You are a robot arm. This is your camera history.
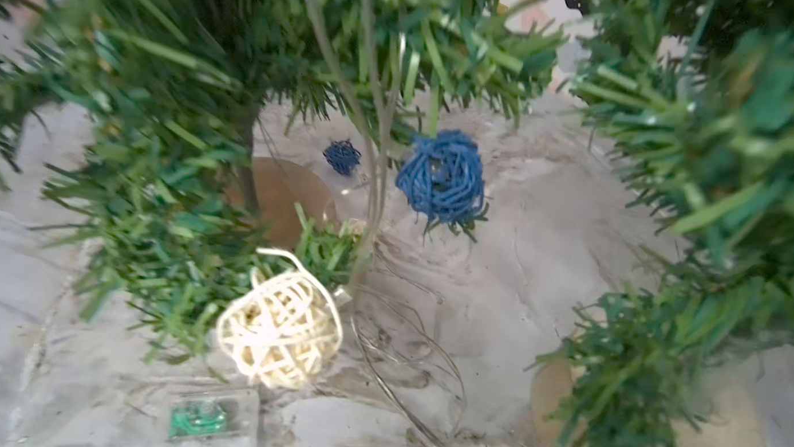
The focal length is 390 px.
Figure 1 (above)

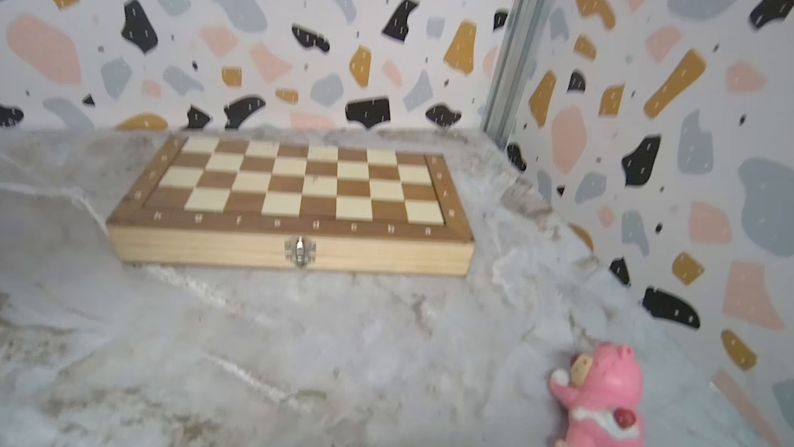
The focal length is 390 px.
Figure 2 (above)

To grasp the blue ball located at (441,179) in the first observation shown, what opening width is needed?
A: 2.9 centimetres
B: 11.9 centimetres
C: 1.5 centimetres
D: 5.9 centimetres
A

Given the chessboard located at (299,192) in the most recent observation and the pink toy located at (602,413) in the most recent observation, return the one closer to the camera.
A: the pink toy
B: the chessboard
A

